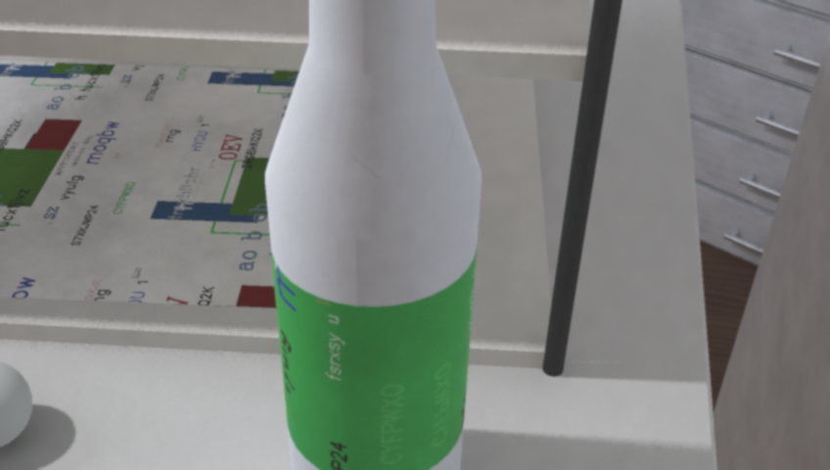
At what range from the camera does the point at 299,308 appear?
0.889 feet

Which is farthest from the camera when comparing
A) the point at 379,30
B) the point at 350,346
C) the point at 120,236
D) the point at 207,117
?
the point at 207,117

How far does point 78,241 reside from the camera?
448 mm

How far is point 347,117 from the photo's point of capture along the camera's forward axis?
0.777 feet

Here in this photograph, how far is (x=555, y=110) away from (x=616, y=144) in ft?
0.154

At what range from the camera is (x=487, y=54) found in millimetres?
316

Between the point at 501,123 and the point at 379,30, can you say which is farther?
the point at 501,123

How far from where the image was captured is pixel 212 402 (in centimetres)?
38.4

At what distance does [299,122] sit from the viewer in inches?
9.69

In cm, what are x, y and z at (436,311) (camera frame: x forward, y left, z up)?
(26.9, -0.6, -2.1)

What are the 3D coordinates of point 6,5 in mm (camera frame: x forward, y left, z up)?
(336, 142, 79)

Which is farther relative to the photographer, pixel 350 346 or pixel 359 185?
pixel 350 346

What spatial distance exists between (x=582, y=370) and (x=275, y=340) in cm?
12.8

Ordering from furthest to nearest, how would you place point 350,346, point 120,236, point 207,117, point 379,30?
point 207,117, point 120,236, point 350,346, point 379,30

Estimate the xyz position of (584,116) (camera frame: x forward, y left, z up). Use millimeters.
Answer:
(324, -57, 40)

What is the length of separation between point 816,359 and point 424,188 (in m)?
0.625

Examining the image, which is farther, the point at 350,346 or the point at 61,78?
the point at 61,78

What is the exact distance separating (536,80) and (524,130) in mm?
76

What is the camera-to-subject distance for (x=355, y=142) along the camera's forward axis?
23.8 centimetres

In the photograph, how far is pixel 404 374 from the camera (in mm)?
278

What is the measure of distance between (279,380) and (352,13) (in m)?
0.207

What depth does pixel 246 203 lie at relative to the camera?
0.474m

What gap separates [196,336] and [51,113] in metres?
0.206
